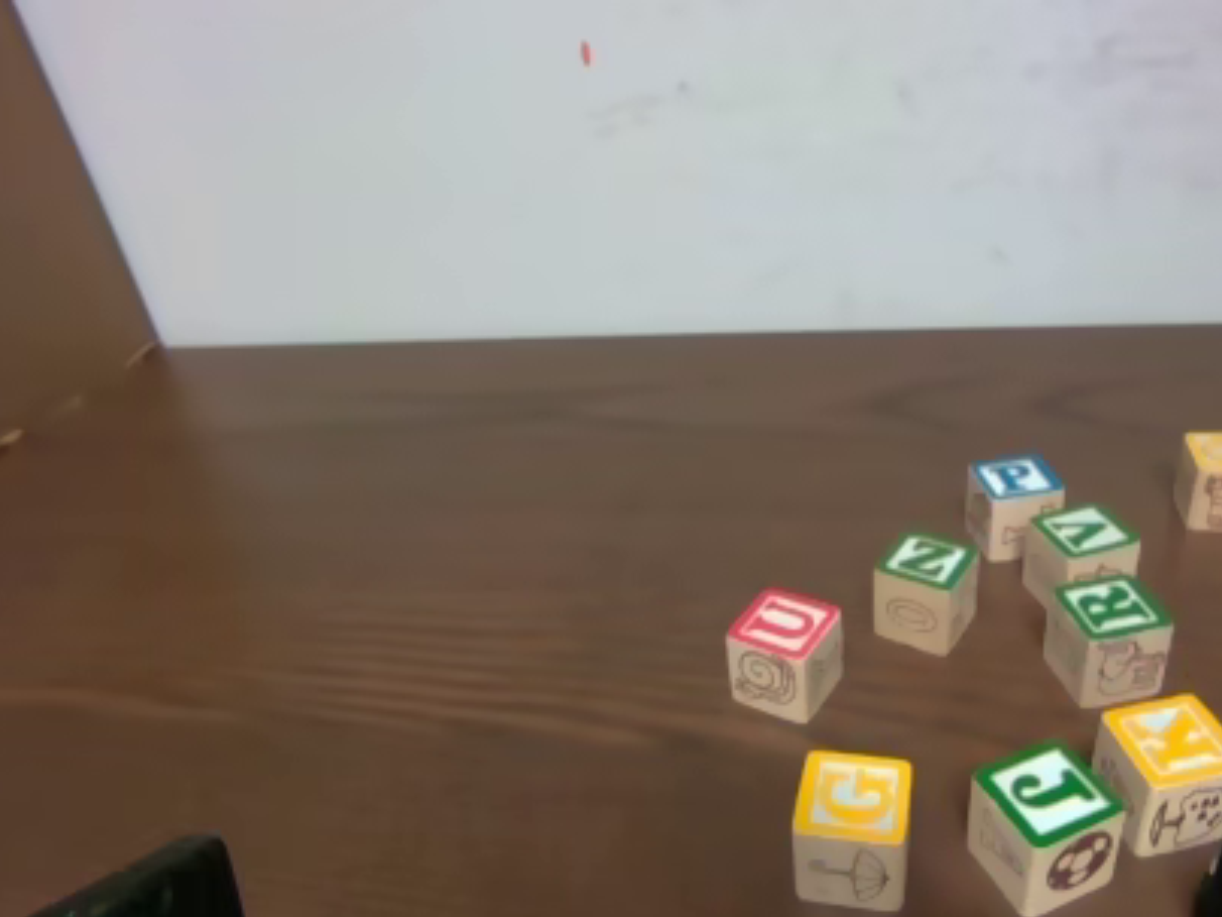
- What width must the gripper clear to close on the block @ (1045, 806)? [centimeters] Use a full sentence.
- To fit around the block @ (1045, 806), the fingers should spread 4.1 centimetres.
